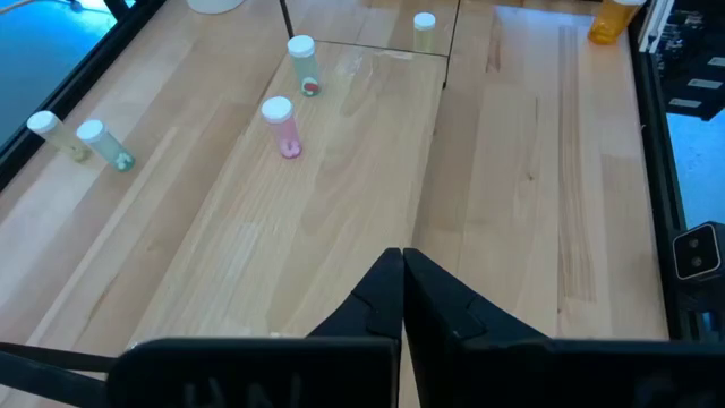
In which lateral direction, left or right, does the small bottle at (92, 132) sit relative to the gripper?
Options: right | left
left
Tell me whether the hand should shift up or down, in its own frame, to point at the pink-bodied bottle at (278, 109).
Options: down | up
up
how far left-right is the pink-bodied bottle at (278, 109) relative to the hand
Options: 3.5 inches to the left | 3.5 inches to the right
3.5 inches to the left
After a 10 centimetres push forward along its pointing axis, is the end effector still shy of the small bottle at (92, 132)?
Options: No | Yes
Yes
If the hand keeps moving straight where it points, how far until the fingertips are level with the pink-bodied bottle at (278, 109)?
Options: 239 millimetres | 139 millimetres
239 millimetres
